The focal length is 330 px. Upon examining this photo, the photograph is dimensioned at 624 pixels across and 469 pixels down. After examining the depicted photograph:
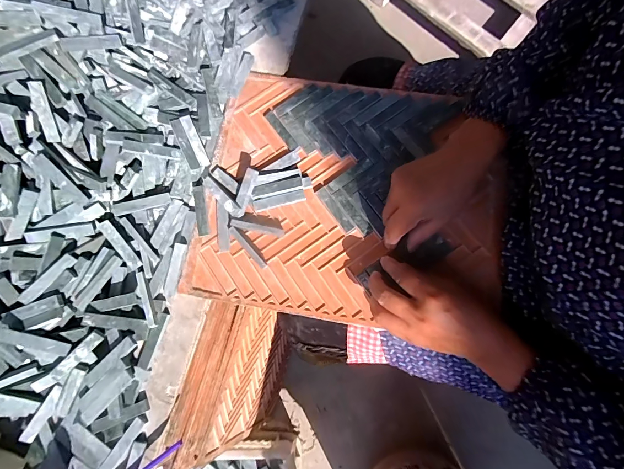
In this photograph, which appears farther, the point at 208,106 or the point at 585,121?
the point at 208,106

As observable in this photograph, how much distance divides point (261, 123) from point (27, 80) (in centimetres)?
25.0

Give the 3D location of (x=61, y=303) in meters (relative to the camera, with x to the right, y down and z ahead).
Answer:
(-0.257, 0.070, 0.342)

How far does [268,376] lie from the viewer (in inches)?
27.77

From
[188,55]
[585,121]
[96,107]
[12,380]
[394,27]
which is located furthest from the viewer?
[394,27]

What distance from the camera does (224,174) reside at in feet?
1.332

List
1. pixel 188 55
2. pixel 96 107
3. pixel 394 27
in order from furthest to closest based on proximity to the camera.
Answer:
pixel 394 27, pixel 188 55, pixel 96 107

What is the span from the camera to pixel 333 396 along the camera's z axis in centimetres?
79.7

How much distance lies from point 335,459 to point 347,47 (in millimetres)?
1113

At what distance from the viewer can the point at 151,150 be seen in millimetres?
392

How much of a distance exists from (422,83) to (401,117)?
3.72 inches

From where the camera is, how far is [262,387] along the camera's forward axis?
0.688 metres

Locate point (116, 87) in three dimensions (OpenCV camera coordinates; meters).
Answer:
(-0.233, -0.175, 0.395)

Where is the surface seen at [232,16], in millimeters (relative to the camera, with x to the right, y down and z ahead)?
(-102, -279, 424)

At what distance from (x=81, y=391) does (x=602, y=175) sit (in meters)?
0.500

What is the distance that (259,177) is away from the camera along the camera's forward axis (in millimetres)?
394

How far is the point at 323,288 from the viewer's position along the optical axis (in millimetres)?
382

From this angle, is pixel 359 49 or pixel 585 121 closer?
pixel 585 121

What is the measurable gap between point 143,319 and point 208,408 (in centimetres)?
23.6

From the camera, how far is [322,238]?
394 mm

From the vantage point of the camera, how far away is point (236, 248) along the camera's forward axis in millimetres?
396

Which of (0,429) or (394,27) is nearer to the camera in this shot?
(0,429)

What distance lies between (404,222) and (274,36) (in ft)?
1.046
